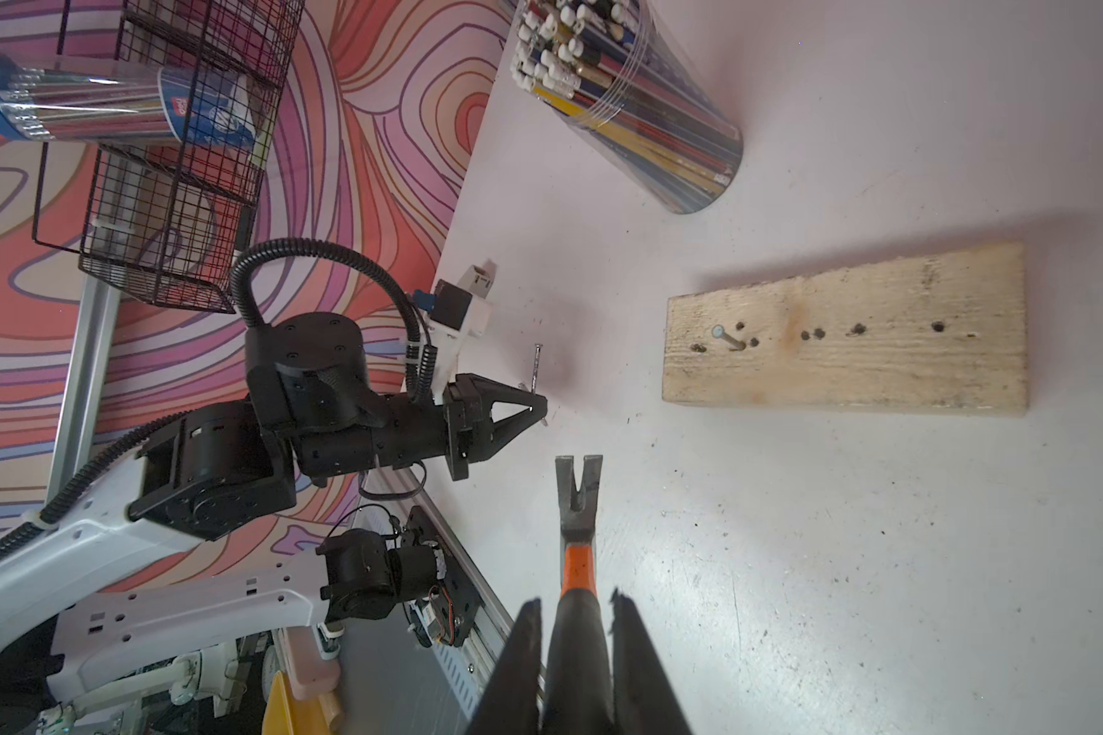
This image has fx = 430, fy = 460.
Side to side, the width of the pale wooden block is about 82 millimetres.
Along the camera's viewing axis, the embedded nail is 297 millimetres out.
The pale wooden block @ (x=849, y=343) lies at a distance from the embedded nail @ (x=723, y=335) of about 75 millimetres.
